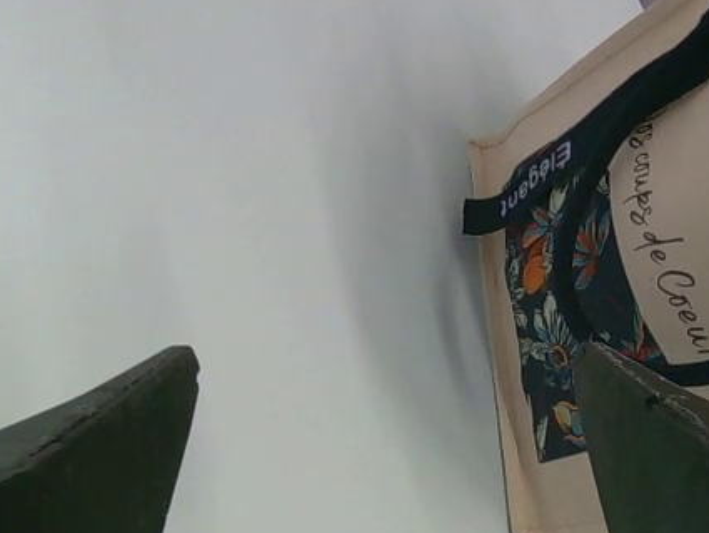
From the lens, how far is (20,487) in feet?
0.267

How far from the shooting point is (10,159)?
1.268 ft

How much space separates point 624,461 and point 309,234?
362mm

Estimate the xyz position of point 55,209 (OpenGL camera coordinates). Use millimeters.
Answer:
(-173, 33, -388)

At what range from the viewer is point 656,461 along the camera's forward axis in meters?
0.101

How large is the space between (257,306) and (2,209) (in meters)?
0.155

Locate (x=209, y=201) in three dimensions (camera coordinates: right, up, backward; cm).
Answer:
(-9.5, 4.3, -43.7)

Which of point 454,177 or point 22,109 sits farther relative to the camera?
point 454,177

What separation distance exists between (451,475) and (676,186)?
23.8cm

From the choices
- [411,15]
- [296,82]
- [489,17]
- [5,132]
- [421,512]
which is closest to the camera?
[5,132]

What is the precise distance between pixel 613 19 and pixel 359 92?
0.438 metres

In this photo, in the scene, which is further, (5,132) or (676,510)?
(5,132)

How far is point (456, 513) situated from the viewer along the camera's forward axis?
0.437 m

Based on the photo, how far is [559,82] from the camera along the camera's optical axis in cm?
50.3

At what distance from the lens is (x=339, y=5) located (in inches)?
22.28

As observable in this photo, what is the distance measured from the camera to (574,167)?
0.428m

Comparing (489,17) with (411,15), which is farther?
(489,17)

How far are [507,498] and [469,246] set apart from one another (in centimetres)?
19.8

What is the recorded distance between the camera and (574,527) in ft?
1.344

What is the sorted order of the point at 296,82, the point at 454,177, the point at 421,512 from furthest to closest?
the point at 454,177 → the point at 296,82 → the point at 421,512

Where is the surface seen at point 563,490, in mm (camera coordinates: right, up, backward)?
(139, -148, -421)

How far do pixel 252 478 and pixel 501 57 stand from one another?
1.554 ft

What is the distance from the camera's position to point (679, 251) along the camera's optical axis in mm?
344
